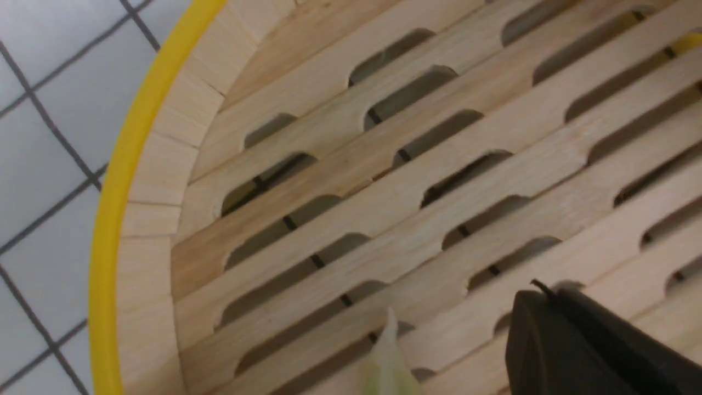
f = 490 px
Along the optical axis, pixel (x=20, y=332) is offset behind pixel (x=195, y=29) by 6.0 cm.
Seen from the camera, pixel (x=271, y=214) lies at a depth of 16.5 cm.
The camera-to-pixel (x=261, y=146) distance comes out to 16.7 cm.
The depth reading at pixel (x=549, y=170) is 15.7 cm.
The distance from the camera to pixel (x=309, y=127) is 16.7 cm.
